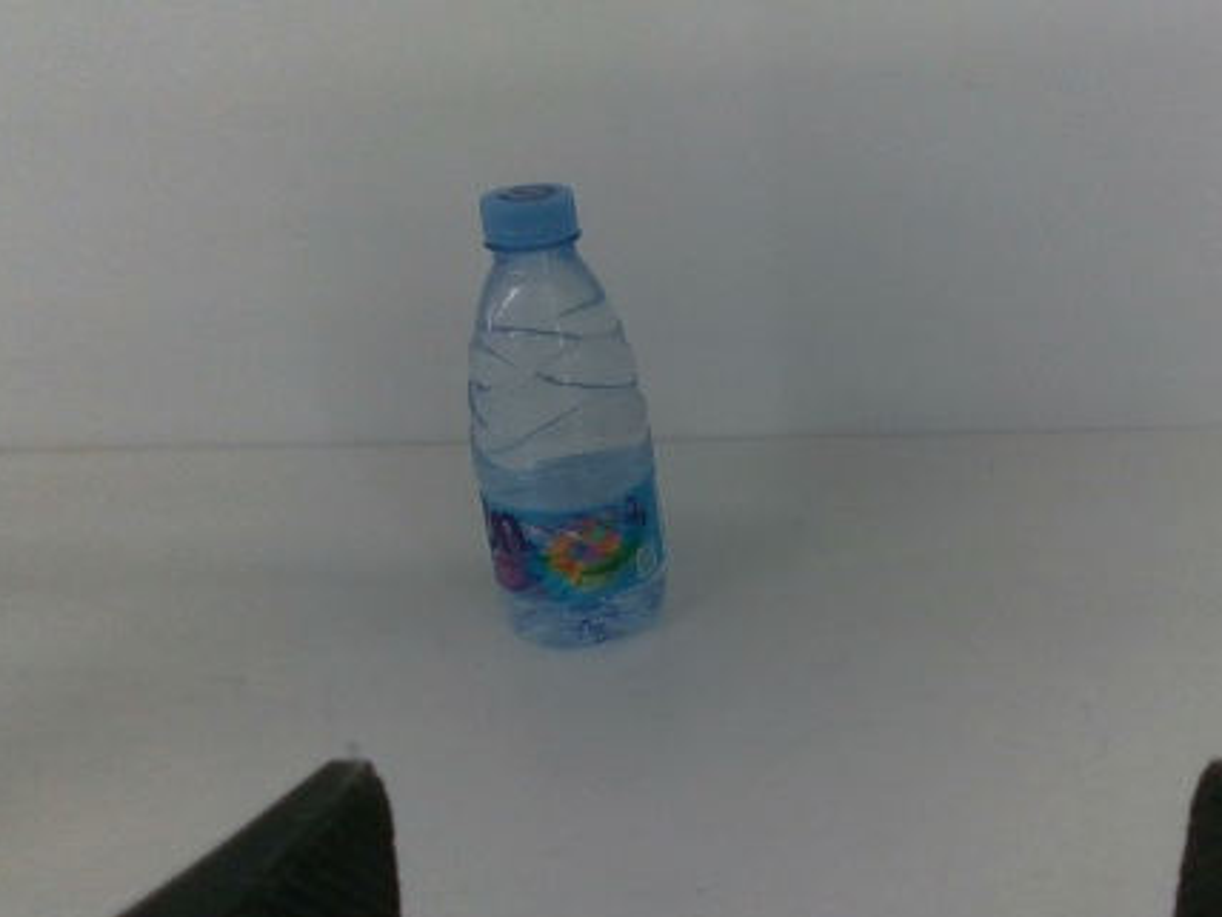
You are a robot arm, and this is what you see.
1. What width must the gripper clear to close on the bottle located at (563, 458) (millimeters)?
63 mm, roughly.
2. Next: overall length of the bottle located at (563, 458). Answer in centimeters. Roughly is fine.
Around 17 cm long.
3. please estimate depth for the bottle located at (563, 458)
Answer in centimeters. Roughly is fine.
Roughly 45 cm.
